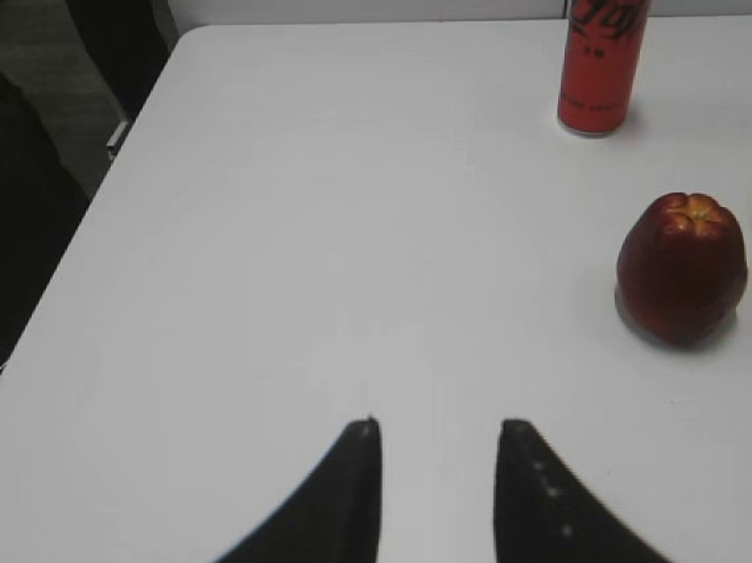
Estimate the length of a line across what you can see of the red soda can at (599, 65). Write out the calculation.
True span ≈ 5.2 cm
Edges: (564, 62), (636, 69)
Apparent span = √((636 − 564)² + (69 − 62)²) = 72 px
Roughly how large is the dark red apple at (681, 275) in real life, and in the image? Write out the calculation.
True span ≈ 9.0 cm
Edges: (678, 348), (685, 193)
Apparent span = √((685 − 678)² + (348 − 193)²) = 155 px
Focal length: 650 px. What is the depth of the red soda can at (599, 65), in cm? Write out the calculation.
Depth = focal length × true span ÷ apparent span = 650 × 5.2 ÷ 72 = 46.9 cm
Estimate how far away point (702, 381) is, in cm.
37.1
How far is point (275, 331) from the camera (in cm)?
39.6
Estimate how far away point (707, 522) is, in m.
0.323
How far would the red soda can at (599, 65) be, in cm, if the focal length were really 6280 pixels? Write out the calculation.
Depth = focal length × true span ÷ apparent span = 6280 × 5.2 ÷ 72 = 453.6 cm
